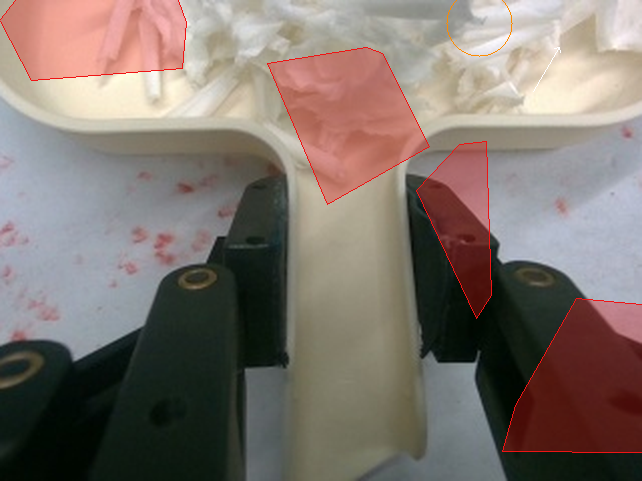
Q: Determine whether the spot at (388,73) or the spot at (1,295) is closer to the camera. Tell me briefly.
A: The spot at (388,73) is closer to the camera.
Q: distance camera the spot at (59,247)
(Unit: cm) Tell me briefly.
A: 11.6 cm from the camera.
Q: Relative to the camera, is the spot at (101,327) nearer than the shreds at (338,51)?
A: no
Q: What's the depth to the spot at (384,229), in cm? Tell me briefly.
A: The depth is 10.0 cm.
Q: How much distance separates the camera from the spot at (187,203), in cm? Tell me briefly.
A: I'd say 11.8 cm.
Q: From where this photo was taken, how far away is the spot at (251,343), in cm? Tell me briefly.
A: It's about 7.5 cm away.
